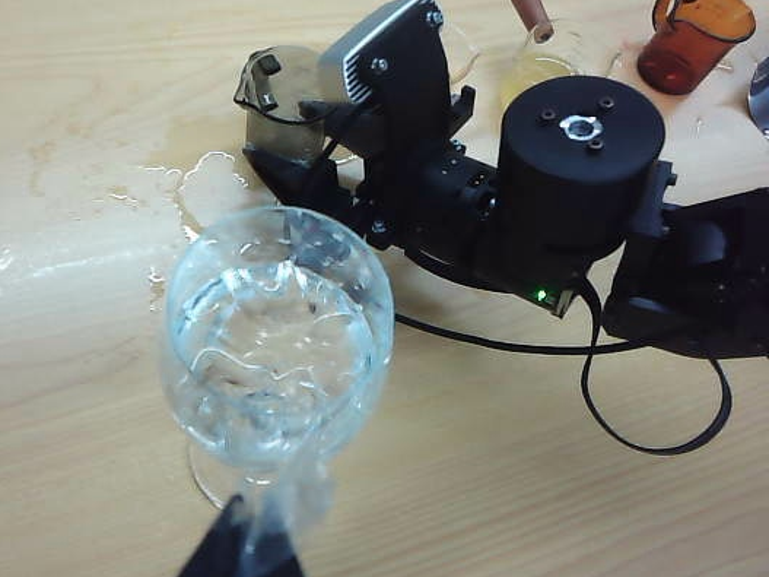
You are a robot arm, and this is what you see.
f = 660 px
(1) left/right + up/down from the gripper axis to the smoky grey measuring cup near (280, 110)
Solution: left: 1.3 cm / down: 3.3 cm
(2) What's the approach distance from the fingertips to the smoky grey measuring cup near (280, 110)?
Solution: 31.4 cm
